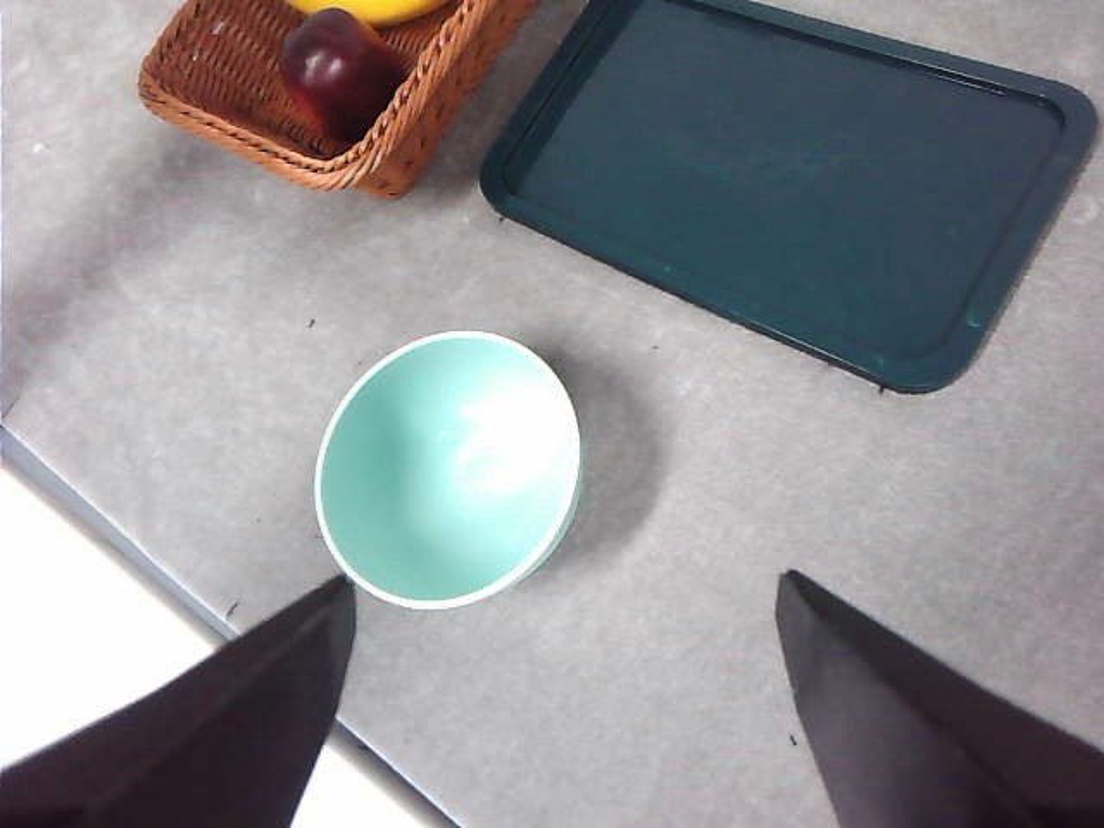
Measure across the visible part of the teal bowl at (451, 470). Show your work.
Physical size ≈ 12.1 cm
Edge pixels: (447, 333), (447, 608)
Apparent size = 608 − 333 = 275 px
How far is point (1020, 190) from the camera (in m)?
0.347
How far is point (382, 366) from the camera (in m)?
0.362
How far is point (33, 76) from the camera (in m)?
0.590
